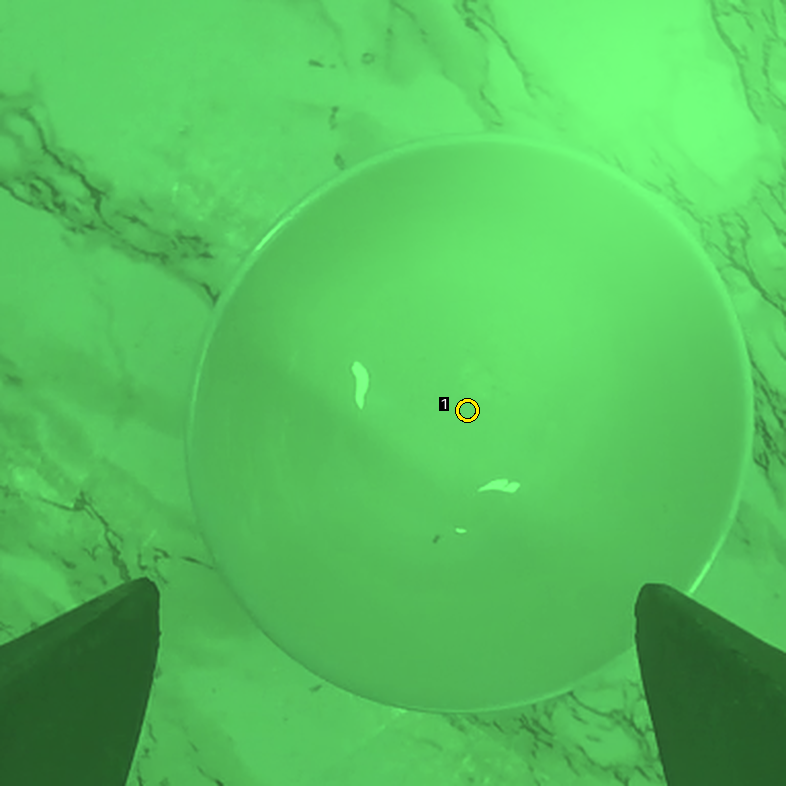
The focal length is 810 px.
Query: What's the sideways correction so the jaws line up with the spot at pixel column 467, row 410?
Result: The lateral move that lines the hand up with the spot at pixel column 467, row 410 is 1.7 cm right.
